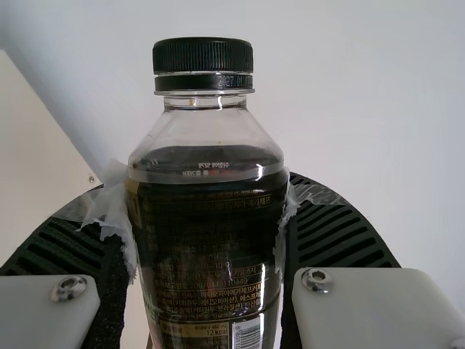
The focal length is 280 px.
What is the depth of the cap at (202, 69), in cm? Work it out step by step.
True span: about 1.7 cm
Edge pixels: (202, 37), (203, 90)
Span in the image = sqrt((203 - 202)^2 + (90 - 37)^2) = 53 px
Distance = focal length * true span / span in the image = 280 * 1.7 / 53 = 9.0 cm
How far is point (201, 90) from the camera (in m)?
0.096
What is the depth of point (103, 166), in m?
0.669
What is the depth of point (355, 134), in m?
0.583
